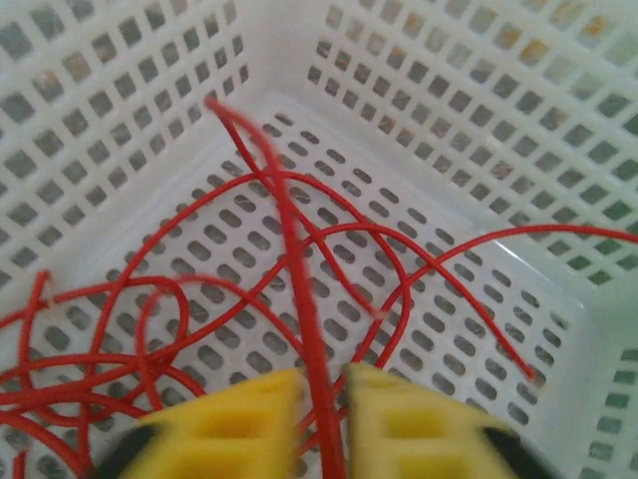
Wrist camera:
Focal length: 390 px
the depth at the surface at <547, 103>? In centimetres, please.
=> Maybe 14.0 cm.
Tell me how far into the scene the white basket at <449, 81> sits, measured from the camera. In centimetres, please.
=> It's about 15.6 cm away.
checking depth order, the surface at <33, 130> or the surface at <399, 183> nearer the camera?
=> The surface at <33, 130>, by the look of it.
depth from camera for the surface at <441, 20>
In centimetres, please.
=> Estimated at 14.5 cm.
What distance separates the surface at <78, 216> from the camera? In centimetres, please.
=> 14.7 cm from the camera.
